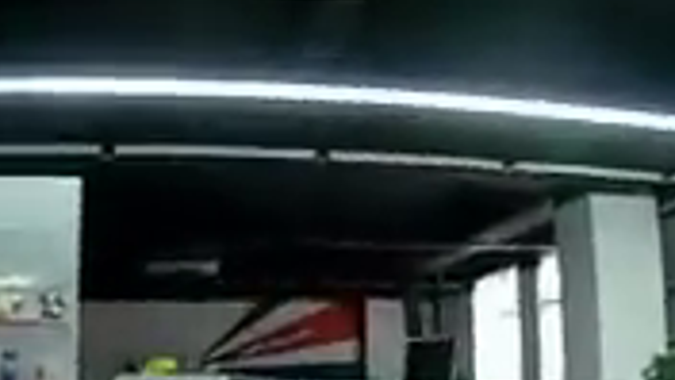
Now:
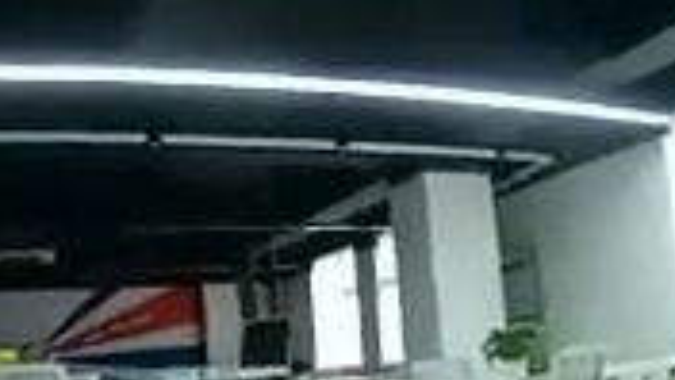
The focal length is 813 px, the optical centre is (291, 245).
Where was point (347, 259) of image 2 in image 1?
[510, 279]
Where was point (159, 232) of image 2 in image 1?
[324, 246]
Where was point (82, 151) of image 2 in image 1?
[248, 166]
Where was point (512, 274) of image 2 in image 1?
out of view
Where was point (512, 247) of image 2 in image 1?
out of view
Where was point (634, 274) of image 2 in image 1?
out of view
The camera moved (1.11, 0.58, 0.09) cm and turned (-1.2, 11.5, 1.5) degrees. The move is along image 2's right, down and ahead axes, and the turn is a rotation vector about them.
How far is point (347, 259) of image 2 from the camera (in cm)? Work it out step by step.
Same point in image 1: (510, 279)
Lens distortion: small
Without the rotation = (510, 279) rotated by (1.2, -11.5, -1.5) degrees = (342, 258)
Parallax in x = 342 - 347 = -5 px, too small to triangulate
Depth ~ 608.9 cm
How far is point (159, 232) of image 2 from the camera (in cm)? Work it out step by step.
Same point in image 1: (324, 246)
Lens distortion: small
Without the rotation = (324, 246) rotated by (1.2, -11.5, -1.5) degrees = (159, 230)
Parallax in y = 230 - 232 = -2 px, too small to triangulate
Depth ~ 578.6 cm
